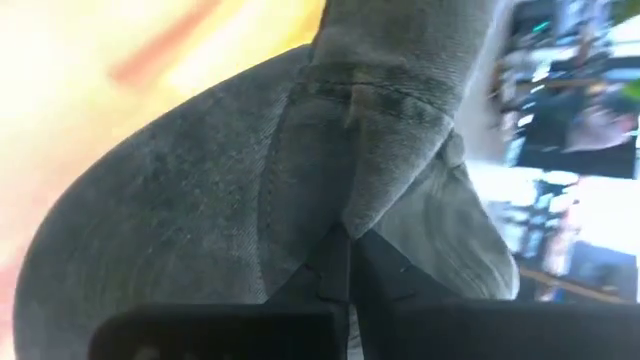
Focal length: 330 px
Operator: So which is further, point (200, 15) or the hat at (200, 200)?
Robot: Point (200, 15) lies farther out.
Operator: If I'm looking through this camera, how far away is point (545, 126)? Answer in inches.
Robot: 143.6 inches or so.
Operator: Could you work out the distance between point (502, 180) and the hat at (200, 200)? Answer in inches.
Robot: I get 181.9 inches.
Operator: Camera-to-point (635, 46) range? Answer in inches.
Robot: Its depth is about 129.4 inches.
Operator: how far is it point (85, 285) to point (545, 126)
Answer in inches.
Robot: About 176.5 inches.
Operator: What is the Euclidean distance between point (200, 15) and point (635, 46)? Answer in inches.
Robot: Around 184.4 inches.
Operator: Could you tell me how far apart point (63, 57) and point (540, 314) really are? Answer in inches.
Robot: Around 9.8 inches.
